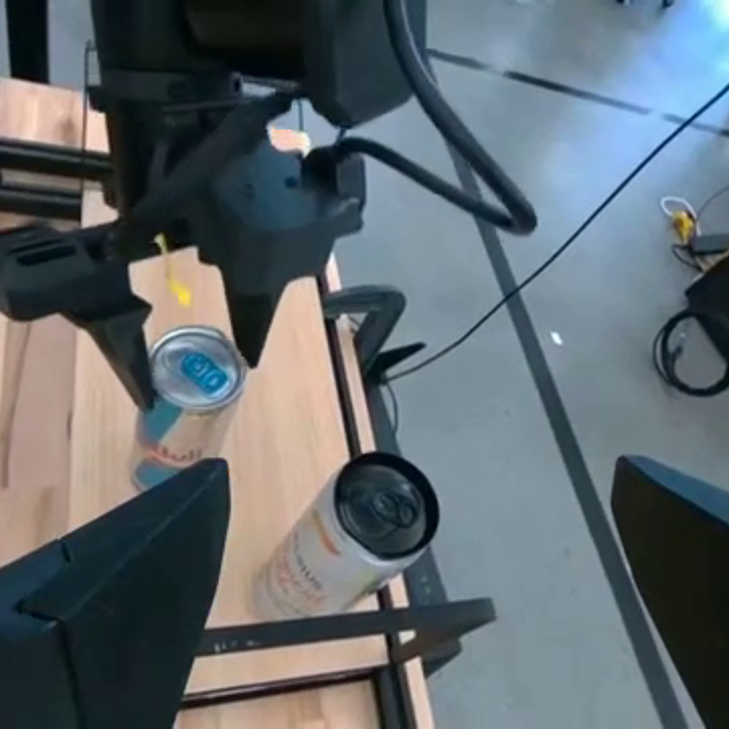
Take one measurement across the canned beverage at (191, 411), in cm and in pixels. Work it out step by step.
Real size: about 4.0 cm
Edges: (155, 404), (230, 419)
Apparent size = sqrt((230 - 155)^2 + (419 - 404)^2) = 76 px
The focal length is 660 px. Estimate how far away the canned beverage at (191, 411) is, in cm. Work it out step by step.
Depth = focal length * real size / apparent size = 660 * 4.0 / 76 = 34.7 cm
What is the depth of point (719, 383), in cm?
204.9
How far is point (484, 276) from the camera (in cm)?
210.9
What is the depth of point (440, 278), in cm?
203.1
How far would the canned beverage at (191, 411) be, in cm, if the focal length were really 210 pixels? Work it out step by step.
Depth = focal length * real size / apparent size = 210 * 4.0 / 76 = 11.1 cm
